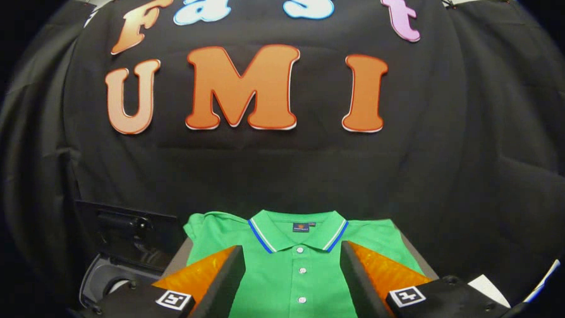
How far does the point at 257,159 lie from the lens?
0.719 meters

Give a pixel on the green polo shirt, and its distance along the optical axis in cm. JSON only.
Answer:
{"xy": [294, 308], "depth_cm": 15.2}

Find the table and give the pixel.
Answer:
(420,258)

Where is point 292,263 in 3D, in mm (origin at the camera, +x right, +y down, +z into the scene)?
(11, 151, 224)

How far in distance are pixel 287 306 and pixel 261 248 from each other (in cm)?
11.0

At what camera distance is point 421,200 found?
31.44 inches

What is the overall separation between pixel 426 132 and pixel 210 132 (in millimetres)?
870

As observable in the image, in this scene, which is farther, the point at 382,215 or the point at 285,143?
the point at 382,215

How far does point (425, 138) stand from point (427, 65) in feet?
1.260

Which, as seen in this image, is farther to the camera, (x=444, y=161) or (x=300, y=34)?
(x=444, y=161)

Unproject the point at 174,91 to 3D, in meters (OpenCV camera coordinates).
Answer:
(-0.394, -0.280, 0.625)

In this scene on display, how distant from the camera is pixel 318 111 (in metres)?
0.676

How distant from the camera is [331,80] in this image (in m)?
0.645

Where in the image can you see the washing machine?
[104, 283]

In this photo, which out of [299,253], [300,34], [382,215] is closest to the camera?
[299,253]

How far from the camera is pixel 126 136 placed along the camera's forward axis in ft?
2.169

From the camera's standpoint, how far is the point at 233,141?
69.6 cm

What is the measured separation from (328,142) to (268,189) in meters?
0.299

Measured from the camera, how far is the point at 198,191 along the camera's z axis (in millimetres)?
743

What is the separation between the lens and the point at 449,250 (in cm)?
71.1
